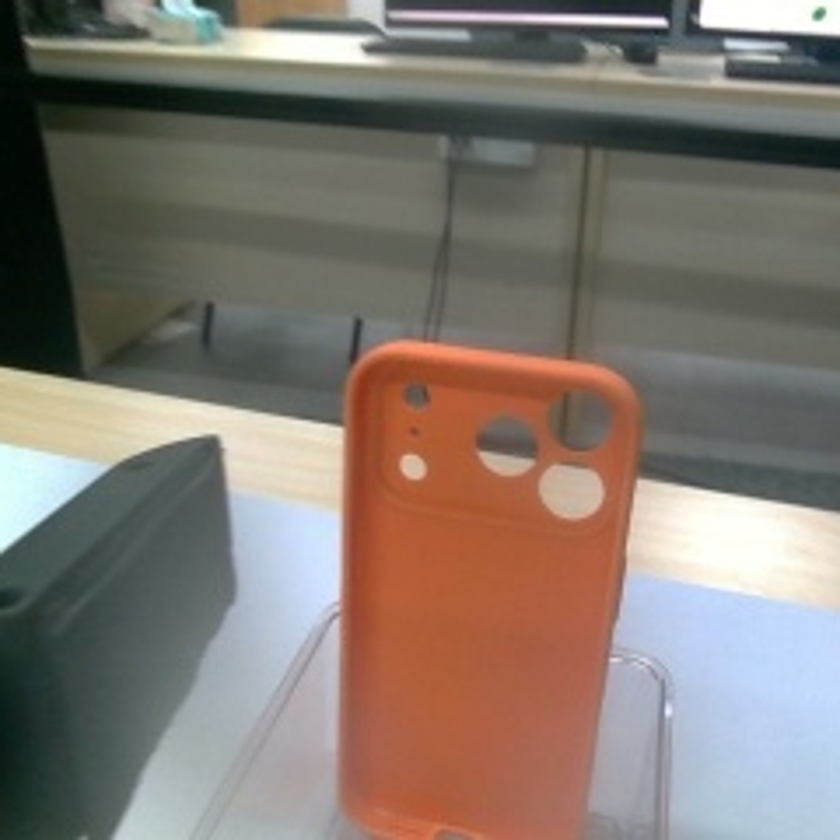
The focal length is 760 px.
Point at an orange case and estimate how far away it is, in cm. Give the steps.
Position in the image: (481, 582)
Opposite edges: (346, 589), (619, 596)
Apparent size = √((619 − 346)² + (596 − 589)²) = 273 px
True size ≈ 7.6 cm
Distance = focal length × true size ÷ apparent size = 760 × 7.6 ÷ 273 = 21.2 cm
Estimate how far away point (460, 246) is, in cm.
144.0
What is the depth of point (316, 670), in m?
0.29
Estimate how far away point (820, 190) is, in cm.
127.3
